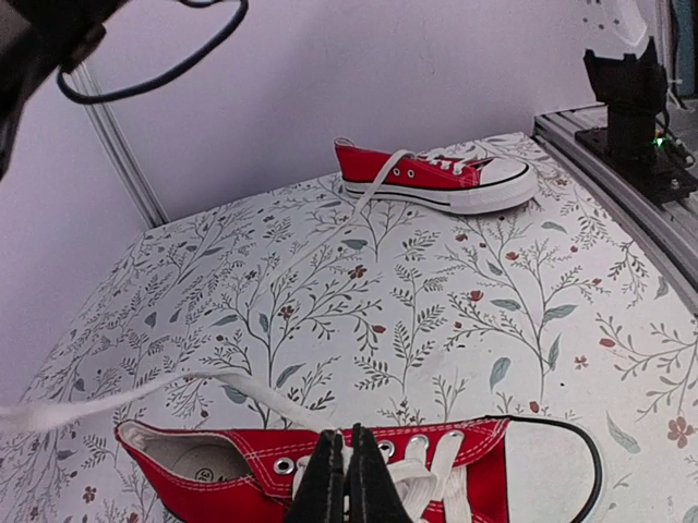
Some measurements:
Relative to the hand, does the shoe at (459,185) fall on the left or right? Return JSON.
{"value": "right"}
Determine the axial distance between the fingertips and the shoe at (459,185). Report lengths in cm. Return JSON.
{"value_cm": 28}
